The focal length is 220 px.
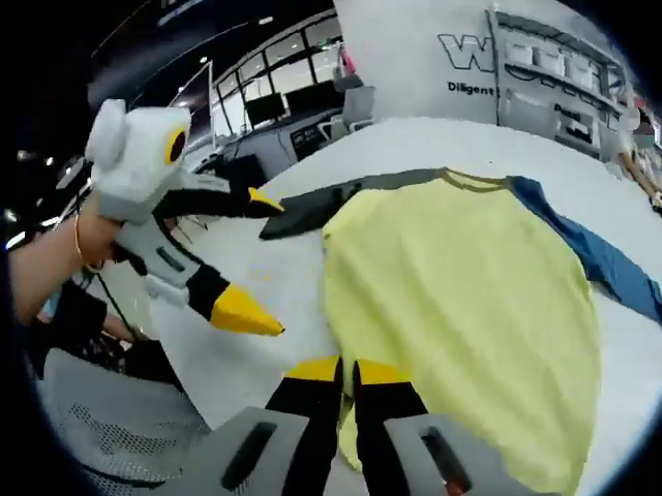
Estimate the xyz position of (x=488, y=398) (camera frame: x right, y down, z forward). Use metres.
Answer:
(0.100, 0.096, 0.102)

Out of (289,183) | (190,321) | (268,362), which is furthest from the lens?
(289,183)

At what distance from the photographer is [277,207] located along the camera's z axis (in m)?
0.224

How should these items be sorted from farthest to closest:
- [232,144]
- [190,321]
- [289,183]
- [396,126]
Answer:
[232,144] → [396,126] → [289,183] → [190,321]

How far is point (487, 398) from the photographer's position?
0.336 feet

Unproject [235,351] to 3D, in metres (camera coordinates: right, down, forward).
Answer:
(-0.105, 0.090, 0.180)

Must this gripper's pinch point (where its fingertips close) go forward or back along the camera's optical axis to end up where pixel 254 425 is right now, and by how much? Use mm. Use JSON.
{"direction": "back", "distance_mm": 79}

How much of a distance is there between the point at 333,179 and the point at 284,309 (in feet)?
0.964

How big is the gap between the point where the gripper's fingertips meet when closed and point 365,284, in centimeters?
8.2

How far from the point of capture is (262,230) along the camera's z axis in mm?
307

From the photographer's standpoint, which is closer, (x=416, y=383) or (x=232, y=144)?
(x=416, y=383)

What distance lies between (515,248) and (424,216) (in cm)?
12.0

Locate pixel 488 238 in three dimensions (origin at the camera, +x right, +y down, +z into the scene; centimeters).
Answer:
(16.4, -2.3, 20.6)

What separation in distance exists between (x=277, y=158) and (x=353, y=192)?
6.759 ft

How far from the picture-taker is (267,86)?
3.015 metres

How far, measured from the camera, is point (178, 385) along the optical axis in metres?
0.158

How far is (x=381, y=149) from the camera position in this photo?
504 mm

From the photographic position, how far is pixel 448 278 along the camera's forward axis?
0.605 ft

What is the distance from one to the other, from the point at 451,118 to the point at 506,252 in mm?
2553

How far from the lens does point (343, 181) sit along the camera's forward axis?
391mm

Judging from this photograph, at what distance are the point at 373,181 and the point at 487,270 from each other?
8.73 inches

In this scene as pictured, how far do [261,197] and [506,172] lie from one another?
0.439 meters

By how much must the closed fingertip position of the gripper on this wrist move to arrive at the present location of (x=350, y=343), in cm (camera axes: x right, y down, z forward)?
(-0.6, 1.1, 3.5)

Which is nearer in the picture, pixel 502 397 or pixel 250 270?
pixel 502 397

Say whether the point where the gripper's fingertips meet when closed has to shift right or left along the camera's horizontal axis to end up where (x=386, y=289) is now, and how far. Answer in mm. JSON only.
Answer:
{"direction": "right", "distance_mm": 27}

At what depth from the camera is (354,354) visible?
0.507 feet
